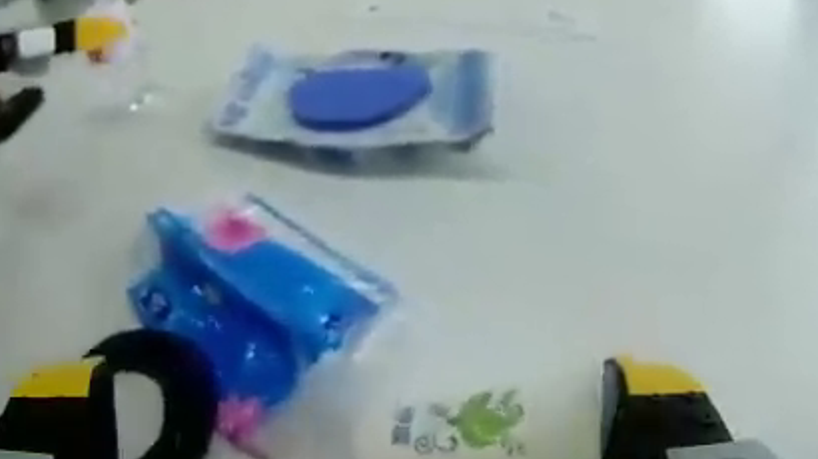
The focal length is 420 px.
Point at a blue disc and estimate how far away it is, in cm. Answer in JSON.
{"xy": [338, 98], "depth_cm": 30.6}
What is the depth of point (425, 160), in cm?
26.9
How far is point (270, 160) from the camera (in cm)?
29.2
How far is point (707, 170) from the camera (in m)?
0.220
